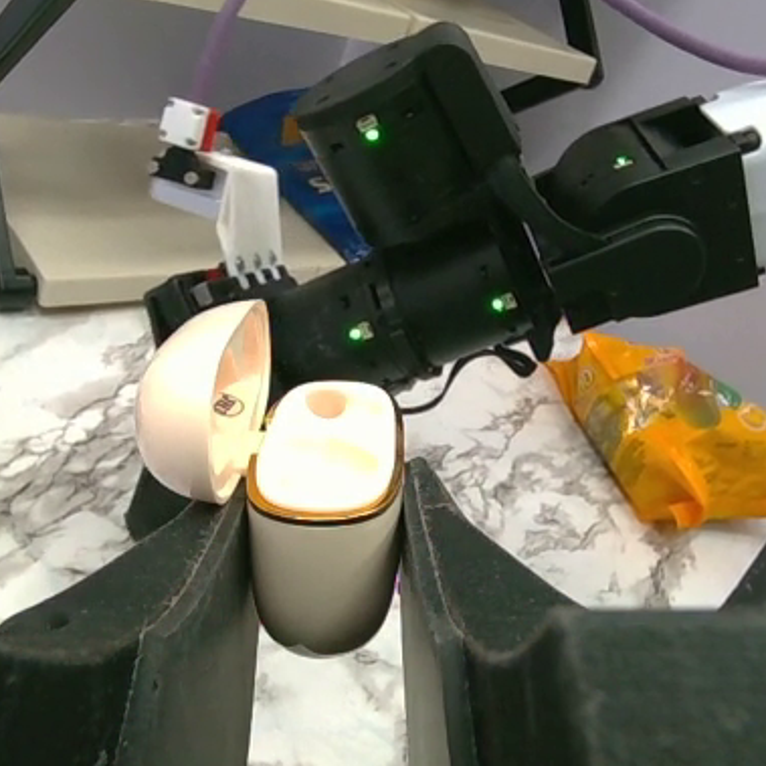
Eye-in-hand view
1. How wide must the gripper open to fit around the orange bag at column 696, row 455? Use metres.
0.119 m
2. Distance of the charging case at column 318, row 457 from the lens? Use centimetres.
11.9 cm
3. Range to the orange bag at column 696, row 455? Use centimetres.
58.1 cm
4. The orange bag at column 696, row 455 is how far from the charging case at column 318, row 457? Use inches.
20.7 in
